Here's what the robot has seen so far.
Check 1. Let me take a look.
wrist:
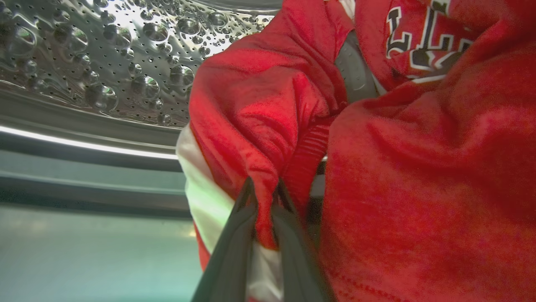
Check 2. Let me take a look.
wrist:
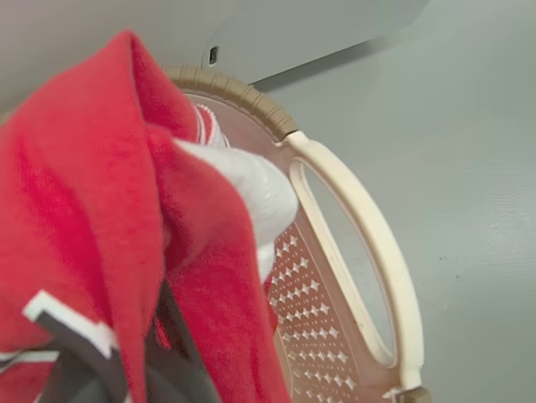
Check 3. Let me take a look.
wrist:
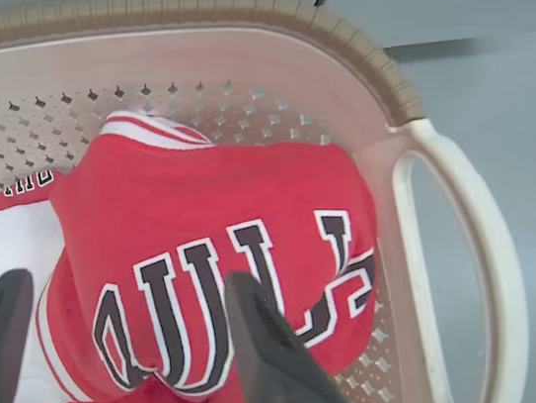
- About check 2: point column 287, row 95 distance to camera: 0.413 meters
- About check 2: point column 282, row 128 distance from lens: 0.213 meters
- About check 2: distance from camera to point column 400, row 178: 0.429 meters
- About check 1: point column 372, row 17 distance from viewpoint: 0.169 meters
